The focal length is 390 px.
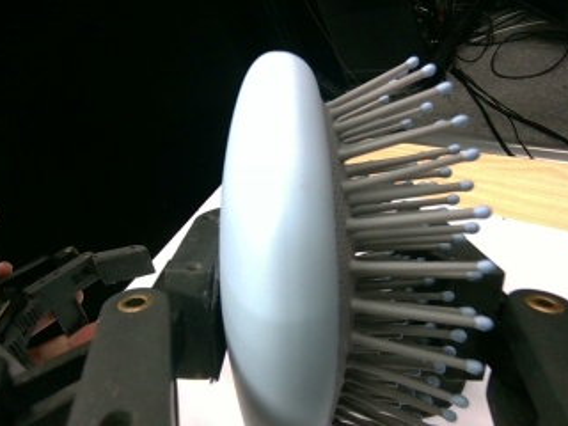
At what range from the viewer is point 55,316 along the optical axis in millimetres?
260

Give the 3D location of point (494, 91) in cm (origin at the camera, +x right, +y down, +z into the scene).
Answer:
(77.6, -44.9, 141.9)

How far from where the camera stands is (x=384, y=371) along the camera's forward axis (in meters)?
0.079

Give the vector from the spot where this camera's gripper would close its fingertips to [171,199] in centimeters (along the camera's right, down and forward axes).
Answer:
(-36.4, -4.8, 110.5)

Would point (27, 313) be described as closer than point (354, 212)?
No

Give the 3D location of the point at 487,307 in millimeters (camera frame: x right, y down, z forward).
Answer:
(41, 19, 77)

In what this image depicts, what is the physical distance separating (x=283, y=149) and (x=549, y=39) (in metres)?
1.841

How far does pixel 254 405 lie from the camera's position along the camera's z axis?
0.066 metres

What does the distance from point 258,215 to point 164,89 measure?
3.807 feet

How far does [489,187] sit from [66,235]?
96.5cm

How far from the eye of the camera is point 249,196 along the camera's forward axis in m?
0.064

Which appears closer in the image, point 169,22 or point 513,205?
point 513,205

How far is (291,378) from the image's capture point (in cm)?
6.3

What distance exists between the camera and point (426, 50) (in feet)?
5.178

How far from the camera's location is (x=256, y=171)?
0.211 feet

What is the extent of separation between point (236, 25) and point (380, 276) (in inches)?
53.25

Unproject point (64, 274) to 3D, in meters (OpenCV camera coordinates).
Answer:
(-0.149, 0.042, 0.260)

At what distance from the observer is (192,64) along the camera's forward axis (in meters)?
1.167

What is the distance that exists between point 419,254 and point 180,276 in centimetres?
5.1

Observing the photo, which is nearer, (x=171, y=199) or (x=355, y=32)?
(x=171, y=199)

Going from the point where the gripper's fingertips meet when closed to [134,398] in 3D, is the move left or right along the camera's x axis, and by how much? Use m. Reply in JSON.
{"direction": "left", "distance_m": 0.028}

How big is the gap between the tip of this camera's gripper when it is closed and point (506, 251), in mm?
295

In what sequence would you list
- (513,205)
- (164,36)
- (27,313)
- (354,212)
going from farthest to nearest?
(164,36)
(513,205)
(27,313)
(354,212)

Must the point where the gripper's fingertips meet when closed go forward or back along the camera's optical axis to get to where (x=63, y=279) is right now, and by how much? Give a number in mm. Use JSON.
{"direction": "forward", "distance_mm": 147}

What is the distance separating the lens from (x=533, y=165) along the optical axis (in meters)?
0.408

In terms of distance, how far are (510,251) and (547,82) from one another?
1316mm

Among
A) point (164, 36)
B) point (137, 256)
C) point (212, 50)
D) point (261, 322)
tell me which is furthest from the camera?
point (212, 50)
